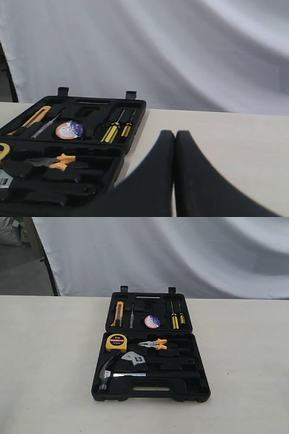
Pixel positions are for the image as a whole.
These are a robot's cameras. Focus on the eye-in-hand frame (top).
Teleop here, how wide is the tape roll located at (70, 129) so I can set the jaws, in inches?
2.1 in

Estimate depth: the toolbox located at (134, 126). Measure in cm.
58.9 cm

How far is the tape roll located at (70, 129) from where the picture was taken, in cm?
54.8 cm

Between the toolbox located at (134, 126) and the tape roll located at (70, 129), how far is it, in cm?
13.1 cm

